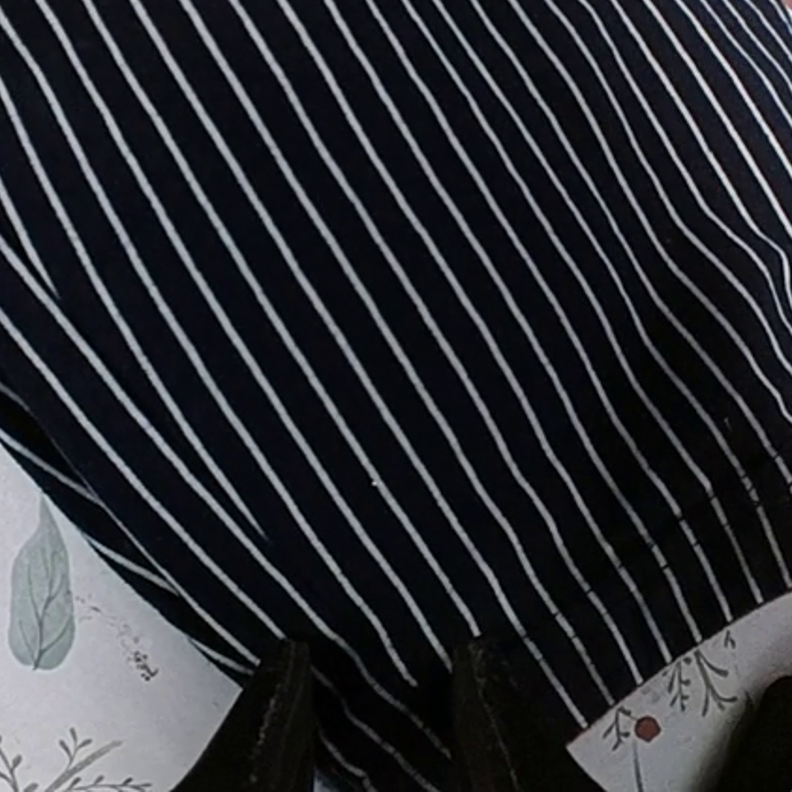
Question: Would the gripper still be short of the striped cloth @ (396, 256) after advancing 5.8 centimeters in the direction it points?
[1] No
[2] Yes
Answer: [1]

Question: the move, not forward, that aims the claw at the striped cloth @ (396, 256)?
[1] 0.2 centimeters to the right and 5.7 centimeters down
[2] 0.2 centimeters to the right and 5.7 centimeters up
Answer: [2]

